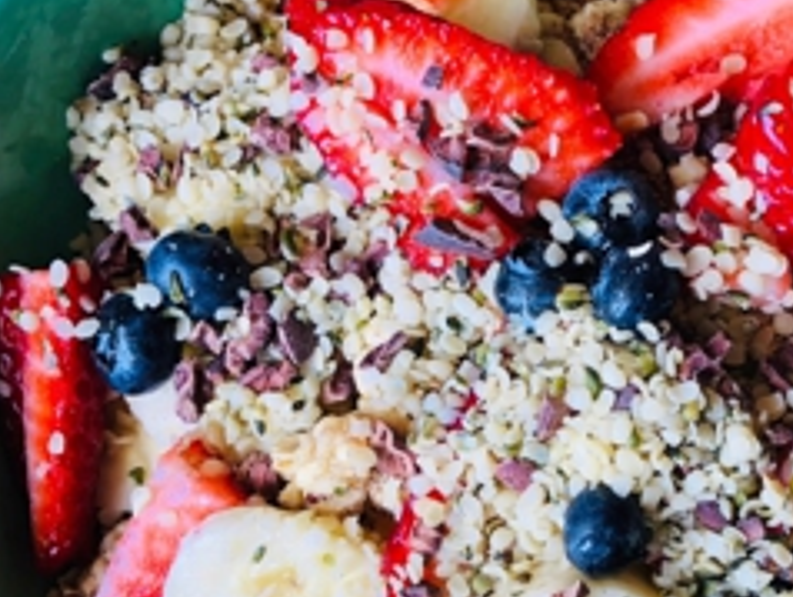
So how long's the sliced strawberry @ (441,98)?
Approx. 1.5 inches.

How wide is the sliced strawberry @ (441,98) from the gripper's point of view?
Approx. 0.8 inches.

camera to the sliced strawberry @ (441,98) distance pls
Approx. 12.5 inches.

